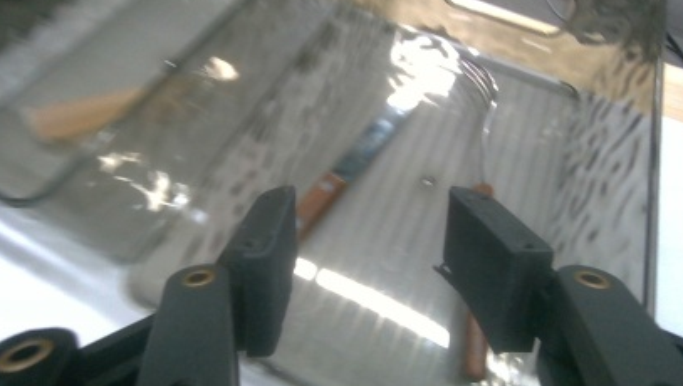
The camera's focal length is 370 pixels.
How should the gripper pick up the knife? It should close gently around the brown handle and keep clear of the blade.
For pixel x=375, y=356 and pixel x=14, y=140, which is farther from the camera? pixel x=14, y=140
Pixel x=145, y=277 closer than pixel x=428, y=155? yes
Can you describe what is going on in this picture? A gripper with two dark fingers is held over a shiny metal tray. A knife and a fork with brown handles lie in the tray, and bright light reflects off the metal. The picture is somewhat blurry.
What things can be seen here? A metal tray, a knife, a fork and two dark gripper fingers are in view.
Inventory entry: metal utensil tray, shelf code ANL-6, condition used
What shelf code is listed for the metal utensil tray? ANL-6
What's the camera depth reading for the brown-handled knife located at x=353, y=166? 22.3 cm
